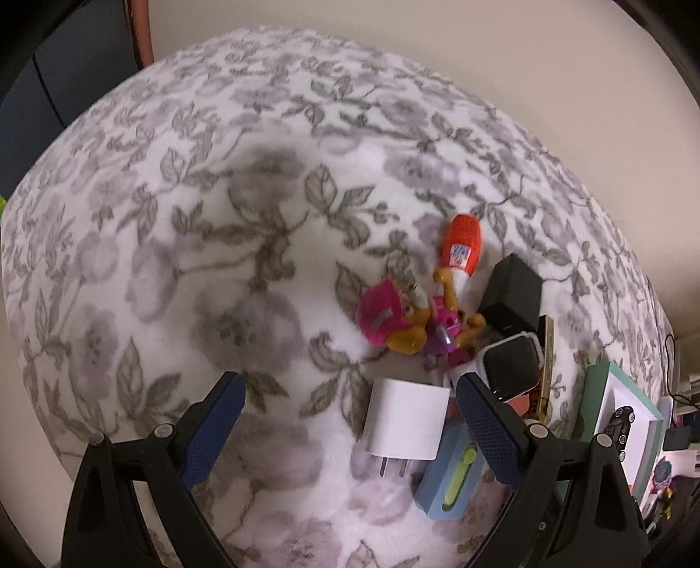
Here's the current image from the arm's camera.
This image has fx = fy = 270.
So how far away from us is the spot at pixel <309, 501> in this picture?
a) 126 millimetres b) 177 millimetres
a
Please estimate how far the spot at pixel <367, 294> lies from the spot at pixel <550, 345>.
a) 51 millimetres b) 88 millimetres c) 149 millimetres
c
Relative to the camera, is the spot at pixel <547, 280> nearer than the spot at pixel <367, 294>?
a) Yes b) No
b
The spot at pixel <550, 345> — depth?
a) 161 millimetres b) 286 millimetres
a
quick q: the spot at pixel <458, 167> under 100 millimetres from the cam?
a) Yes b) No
b
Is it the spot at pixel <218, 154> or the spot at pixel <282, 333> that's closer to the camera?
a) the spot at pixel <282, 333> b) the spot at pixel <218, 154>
a
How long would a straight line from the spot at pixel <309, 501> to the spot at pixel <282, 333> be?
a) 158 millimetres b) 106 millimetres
b
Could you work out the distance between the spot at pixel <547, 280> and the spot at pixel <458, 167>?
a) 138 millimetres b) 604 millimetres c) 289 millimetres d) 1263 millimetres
a
